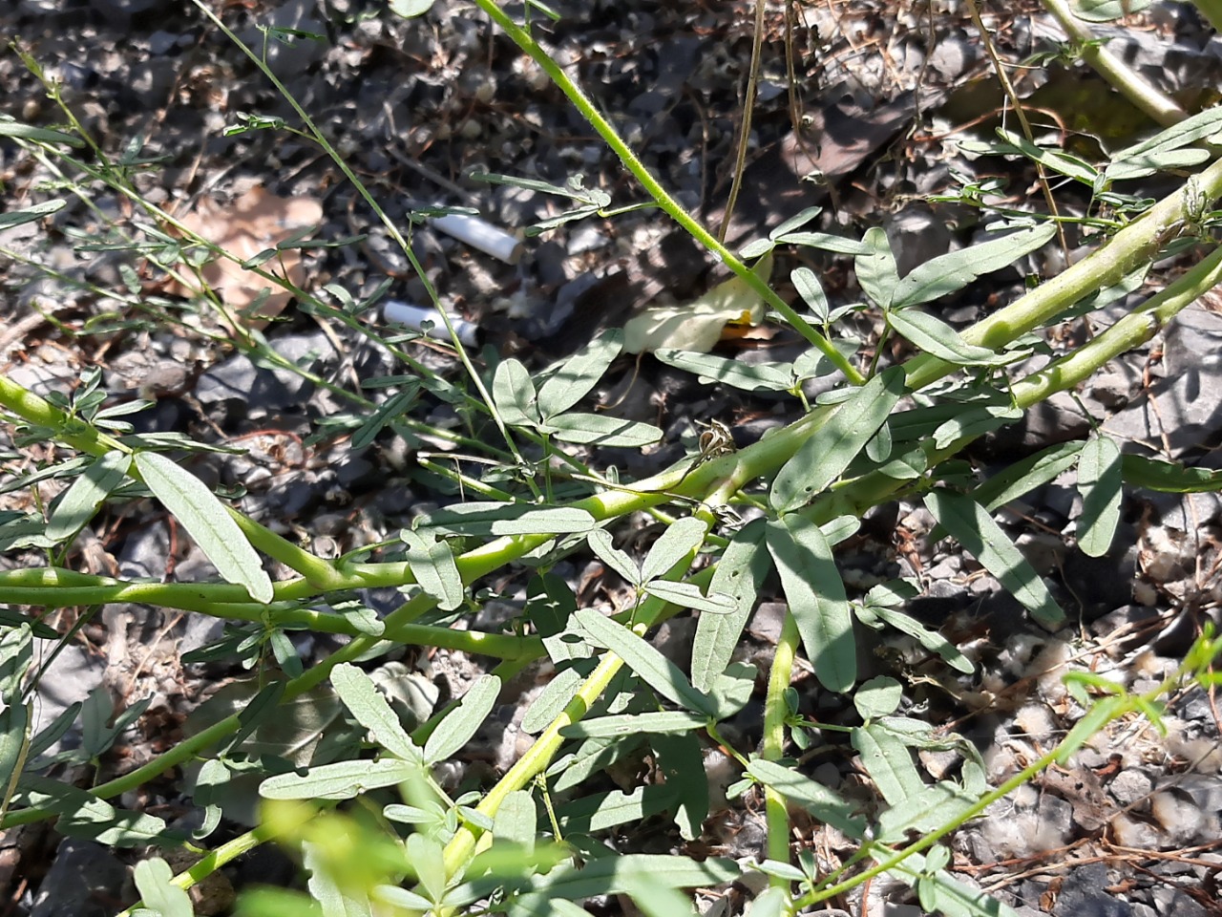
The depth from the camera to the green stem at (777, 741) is 0.257 metres.
